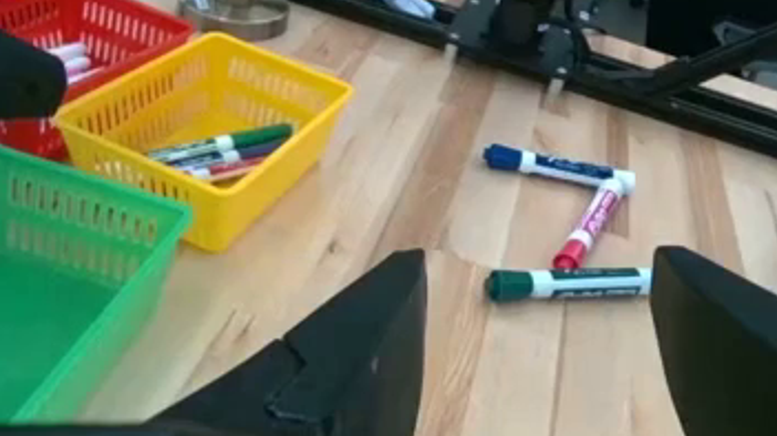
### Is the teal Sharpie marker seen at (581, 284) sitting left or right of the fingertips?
right

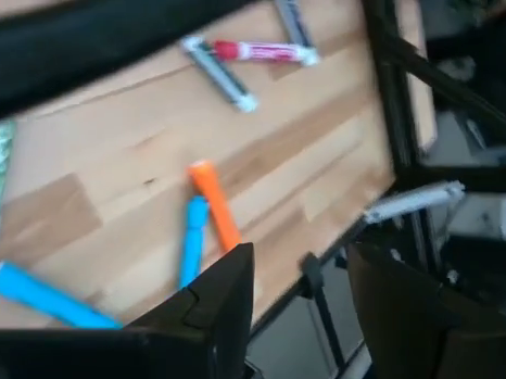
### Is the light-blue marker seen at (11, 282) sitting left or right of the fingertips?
left

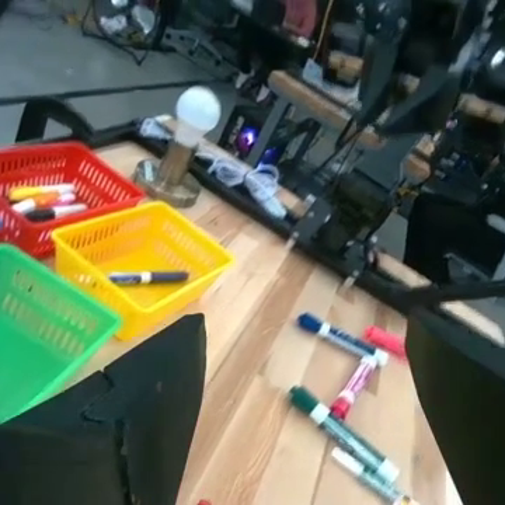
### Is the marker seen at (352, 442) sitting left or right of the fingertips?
right

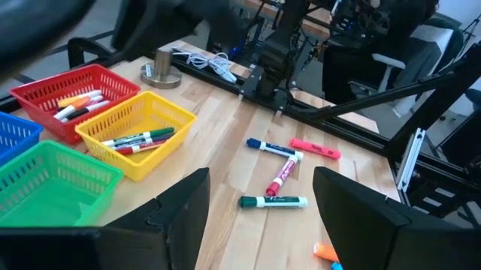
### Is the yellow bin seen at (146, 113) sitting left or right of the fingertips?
left

